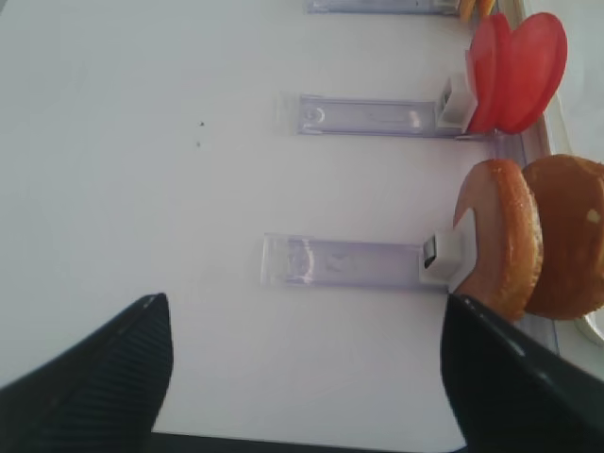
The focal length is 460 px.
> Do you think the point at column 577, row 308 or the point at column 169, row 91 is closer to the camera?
The point at column 577, row 308 is closer to the camera.
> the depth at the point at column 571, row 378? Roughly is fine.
8 centimetres from the camera.
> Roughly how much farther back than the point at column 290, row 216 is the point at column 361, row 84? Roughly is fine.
By about 5 centimetres.
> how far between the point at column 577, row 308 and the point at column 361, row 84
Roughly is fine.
They're about 24 centimetres apart.
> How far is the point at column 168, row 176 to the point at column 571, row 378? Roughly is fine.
Approximately 32 centimetres.
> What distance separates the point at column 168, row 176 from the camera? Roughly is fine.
36 centimetres or so.
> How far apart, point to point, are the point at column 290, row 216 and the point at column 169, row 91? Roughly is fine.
About 16 centimetres.
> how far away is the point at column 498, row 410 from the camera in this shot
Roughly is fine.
9 centimetres or so.
